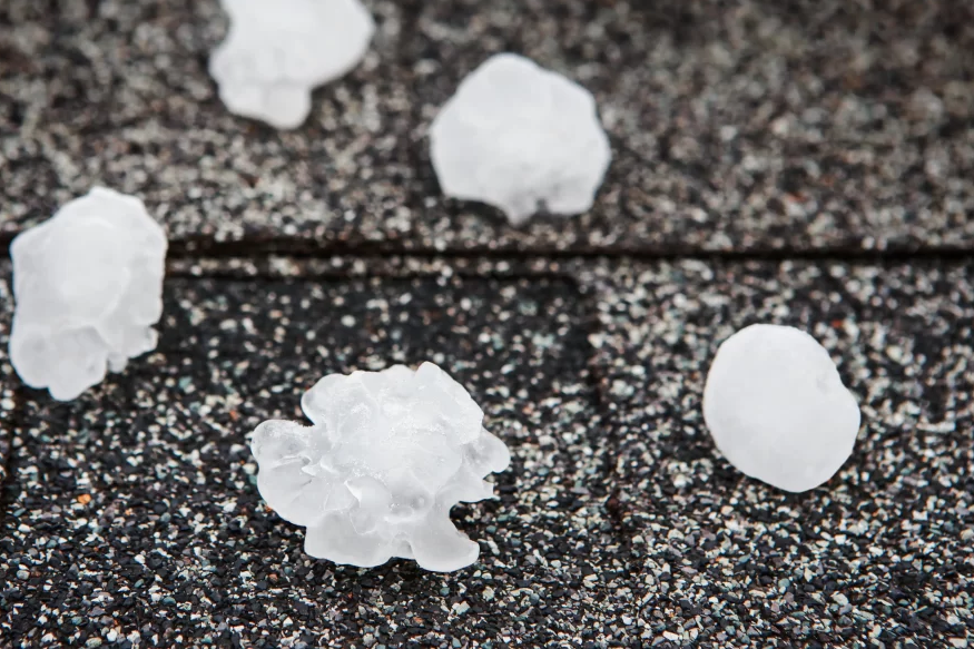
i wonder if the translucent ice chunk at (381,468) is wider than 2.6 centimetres yes
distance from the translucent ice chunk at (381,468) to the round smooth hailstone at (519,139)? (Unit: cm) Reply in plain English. distance from the translucent ice chunk at (381,468) to the round smooth hailstone at (519,139) is roughly 9.0 centimetres
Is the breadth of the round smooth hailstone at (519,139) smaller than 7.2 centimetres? yes
